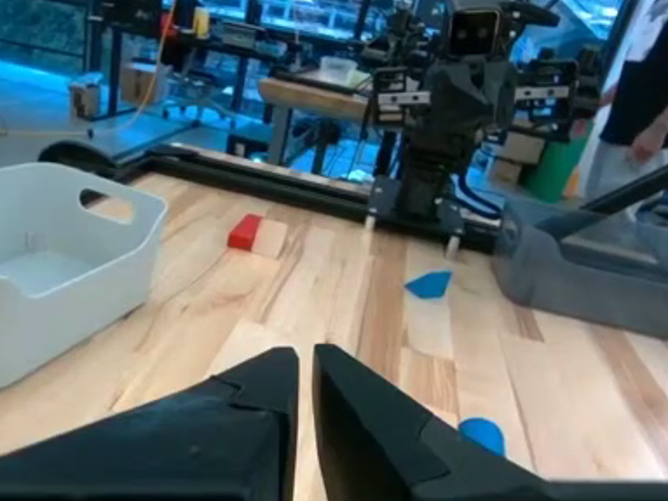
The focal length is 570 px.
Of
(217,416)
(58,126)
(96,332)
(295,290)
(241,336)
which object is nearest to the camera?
(217,416)

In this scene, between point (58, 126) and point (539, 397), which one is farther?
point (58, 126)

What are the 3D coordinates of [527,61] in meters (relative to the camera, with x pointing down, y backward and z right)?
(-0.176, -0.567, 0.177)

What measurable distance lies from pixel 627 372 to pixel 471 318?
135 millimetres

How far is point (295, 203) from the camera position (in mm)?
757

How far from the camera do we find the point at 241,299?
48.9 centimetres

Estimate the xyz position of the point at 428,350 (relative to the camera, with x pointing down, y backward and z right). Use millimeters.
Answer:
(83, -485, 76)

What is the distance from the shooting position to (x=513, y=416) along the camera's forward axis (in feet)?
1.392

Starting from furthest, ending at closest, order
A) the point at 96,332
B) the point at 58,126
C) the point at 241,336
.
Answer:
the point at 58,126 → the point at 241,336 → the point at 96,332

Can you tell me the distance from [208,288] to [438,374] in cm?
20.5

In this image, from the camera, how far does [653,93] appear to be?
214.7 centimetres

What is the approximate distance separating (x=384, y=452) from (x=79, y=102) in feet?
15.083

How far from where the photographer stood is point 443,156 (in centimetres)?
71.9

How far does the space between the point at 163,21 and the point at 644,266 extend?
3.747m

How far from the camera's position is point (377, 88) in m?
0.569

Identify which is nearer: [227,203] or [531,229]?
[531,229]

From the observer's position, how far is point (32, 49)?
423.4 cm

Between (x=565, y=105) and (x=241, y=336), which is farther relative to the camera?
(x=565, y=105)

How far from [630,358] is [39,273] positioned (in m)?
0.533

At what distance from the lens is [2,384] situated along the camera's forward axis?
0.304 m

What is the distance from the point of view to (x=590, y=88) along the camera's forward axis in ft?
1.889

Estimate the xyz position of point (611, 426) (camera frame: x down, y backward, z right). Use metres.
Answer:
(0.130, -0.442, 0.201)

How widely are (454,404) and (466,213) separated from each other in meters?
0.423
